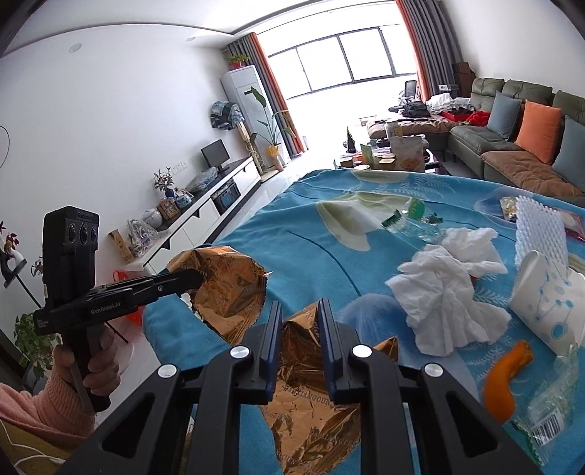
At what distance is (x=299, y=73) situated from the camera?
4169 millimetres

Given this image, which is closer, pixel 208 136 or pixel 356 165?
pixel 356 165

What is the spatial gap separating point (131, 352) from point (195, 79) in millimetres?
3217

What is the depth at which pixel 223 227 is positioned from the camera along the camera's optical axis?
7.659 ft

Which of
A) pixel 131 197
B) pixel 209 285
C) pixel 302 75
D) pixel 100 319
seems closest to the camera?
pixel 100 319

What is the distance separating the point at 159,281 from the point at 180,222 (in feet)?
6.07

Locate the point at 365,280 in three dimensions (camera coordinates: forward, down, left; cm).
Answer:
(22.5, 4.3, -7.3)

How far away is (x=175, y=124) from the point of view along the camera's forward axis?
7.283 feet

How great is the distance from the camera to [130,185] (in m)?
1.71

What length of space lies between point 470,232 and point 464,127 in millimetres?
2170

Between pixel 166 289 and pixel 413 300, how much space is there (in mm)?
204

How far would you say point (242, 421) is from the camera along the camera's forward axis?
0.463ft

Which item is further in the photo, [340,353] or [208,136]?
[208,136]

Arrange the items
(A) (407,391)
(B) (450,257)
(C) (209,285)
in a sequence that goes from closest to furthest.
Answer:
1. (A) (407,391)
2. (B) (450,257)
3. (C) (209,285)

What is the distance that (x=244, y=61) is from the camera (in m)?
2.87

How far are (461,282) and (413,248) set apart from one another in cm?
8.9

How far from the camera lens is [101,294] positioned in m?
0.14

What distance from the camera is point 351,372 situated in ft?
0.23

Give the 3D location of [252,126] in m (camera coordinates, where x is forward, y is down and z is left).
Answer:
(3.194, -1.633, 0.588)

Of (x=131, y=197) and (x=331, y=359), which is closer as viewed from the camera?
(x=331, y=359)

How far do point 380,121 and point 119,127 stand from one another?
9.227ft

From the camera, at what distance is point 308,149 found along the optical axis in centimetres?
399.9

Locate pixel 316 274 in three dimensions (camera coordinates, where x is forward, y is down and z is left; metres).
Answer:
(0.256, 0.041, -0.026)
